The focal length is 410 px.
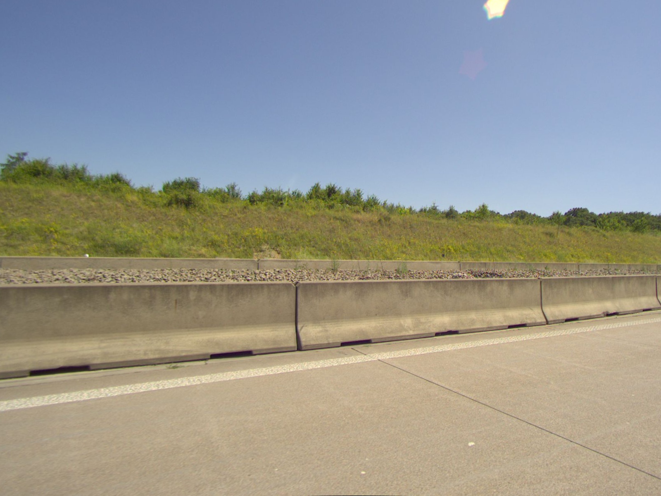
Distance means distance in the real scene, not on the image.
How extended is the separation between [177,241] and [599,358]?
2717 centimetres

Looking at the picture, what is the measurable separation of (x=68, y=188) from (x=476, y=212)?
4376 centimetres

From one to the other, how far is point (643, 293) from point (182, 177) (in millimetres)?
49867

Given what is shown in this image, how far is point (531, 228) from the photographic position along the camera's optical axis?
2078 inches

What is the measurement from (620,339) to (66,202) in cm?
3217

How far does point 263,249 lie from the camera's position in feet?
103

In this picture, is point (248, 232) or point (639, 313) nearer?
point (639, 313)

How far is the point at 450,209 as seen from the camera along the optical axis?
49.6 meters

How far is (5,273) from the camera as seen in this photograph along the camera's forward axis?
6.49m

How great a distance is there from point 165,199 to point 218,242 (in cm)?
620

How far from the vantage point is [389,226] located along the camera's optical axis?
134 feet

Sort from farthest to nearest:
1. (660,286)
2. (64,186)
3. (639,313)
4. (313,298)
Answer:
(64,186) > (660,286) > (639,313) > (313,298)

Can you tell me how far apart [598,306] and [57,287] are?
1156cm

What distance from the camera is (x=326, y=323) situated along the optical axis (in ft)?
21.9

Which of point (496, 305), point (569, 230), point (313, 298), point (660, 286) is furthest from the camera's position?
point (569, 230)

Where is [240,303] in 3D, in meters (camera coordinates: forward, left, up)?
(6.15, 1.33, -0.79)

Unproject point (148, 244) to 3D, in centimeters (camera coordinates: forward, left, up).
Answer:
(2714, 1168, 19)

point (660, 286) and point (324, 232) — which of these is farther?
point (324, 232)

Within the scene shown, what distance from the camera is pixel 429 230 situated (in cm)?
4254

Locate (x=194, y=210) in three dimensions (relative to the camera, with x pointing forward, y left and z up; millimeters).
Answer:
(32549, 10532, 2841)

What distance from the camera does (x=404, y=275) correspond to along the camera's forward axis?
9194 mm

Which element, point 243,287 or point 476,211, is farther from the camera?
point 476,211

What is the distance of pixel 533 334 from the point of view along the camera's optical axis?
7.50 metres
